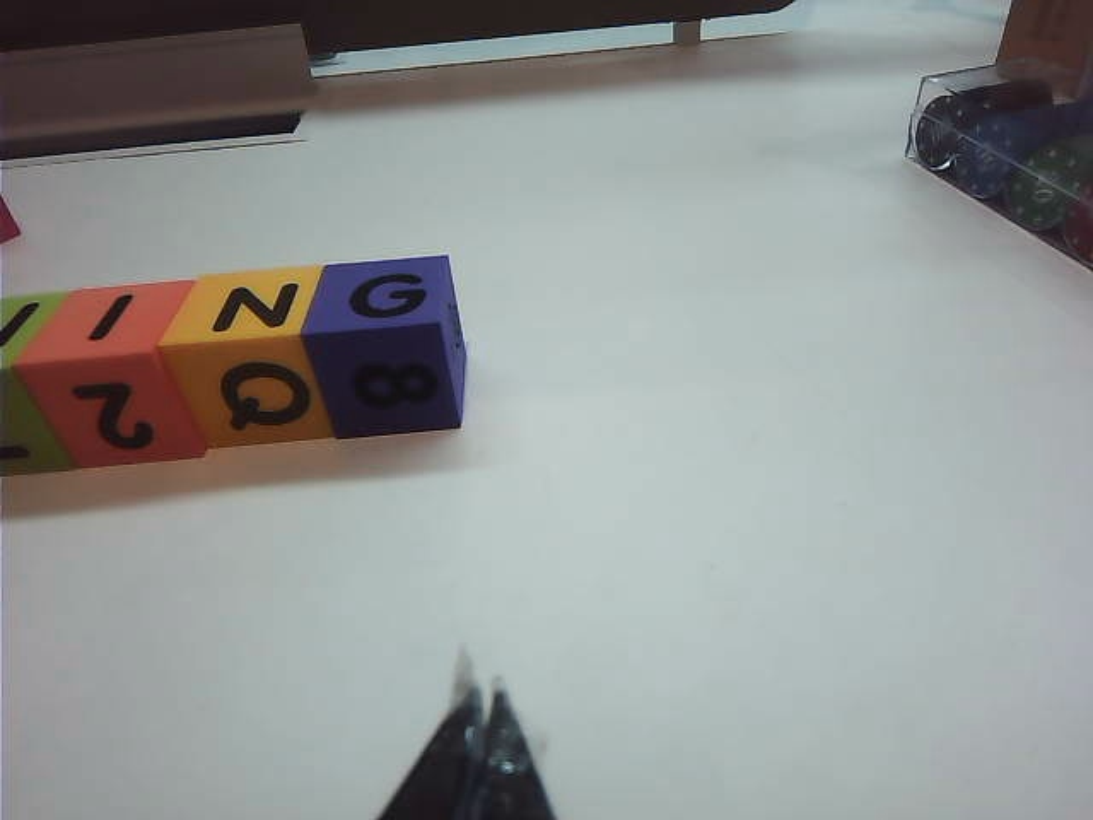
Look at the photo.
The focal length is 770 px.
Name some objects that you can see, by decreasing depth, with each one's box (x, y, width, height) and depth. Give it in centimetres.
clear plastic box: [907, 62, 186, 206]; 42.5 cm
purple letter cube: [302, 256, 164, 181]; 29.6 cm
orange letter cube: [161, 266, 170, 182]; 29.3 cm

